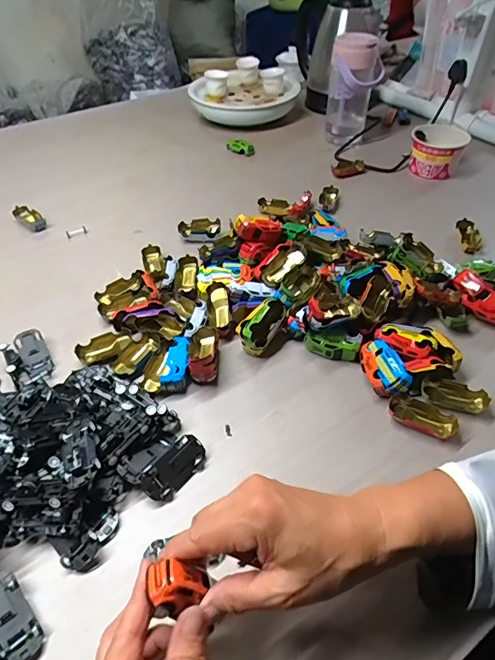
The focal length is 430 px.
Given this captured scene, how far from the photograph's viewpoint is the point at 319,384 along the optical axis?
46.8 cm

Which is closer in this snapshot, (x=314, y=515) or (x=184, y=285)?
(x=314, y=515)

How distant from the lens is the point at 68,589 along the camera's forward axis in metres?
0.341

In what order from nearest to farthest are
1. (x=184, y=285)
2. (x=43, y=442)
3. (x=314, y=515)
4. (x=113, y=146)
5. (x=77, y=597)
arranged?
(x=314, y=515), (x=77, y=597), (x=43, y=442), (x=184, y=285), (x=113, y=146)

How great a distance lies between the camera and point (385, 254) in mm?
591

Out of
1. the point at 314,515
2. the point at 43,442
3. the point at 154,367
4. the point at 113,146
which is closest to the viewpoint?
the point at 314,515

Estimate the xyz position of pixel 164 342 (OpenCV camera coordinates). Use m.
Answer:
(-0.096, 0.015, 0.498)

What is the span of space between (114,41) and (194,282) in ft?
6.422

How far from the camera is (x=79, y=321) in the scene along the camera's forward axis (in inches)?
21.64

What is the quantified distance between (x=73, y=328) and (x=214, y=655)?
0.384 metres

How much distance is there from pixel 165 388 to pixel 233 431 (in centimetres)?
8.6

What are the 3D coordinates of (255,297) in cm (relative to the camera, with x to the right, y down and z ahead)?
(1.0, -4.1, 53.9)

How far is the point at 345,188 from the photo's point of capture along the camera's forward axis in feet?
2.494

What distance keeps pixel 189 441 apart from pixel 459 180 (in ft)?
2.014

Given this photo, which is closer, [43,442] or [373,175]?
[43,442]

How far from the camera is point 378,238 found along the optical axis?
593 millimetres

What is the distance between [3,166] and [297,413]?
2.614 ft

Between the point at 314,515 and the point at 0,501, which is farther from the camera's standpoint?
the point at 0,501

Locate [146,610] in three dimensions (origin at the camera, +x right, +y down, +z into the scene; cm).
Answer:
(-6.1, 17.0, 26.2)

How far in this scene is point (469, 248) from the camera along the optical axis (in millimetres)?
599

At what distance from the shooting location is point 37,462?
397 mm

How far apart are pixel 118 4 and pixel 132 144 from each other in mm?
1482

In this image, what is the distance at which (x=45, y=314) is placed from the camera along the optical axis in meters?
0.568
